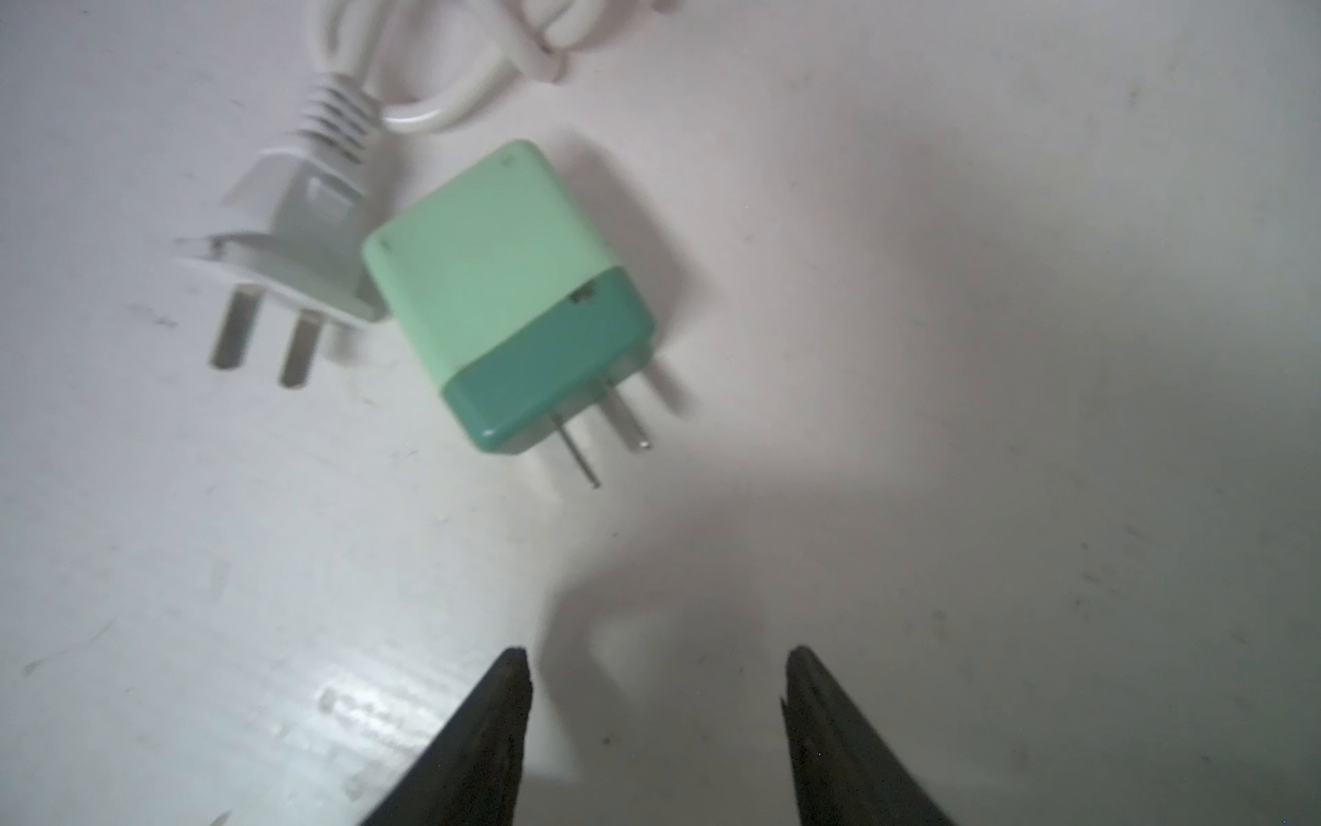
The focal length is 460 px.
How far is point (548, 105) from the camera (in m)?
0.11
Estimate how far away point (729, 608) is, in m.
0.11
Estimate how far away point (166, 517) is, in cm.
10.1
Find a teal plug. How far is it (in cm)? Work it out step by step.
Location: (502, 279)
Edges: (440, 388), (623, 267)
Size in the image = sqrt((623 - 440)^2 + (388 - 267)^2) = 219 px
Physical size: about 4.0 cm
Distance = focal length * physical size / size in the image = 460 * 4.0 / 219 = 8.4 cm
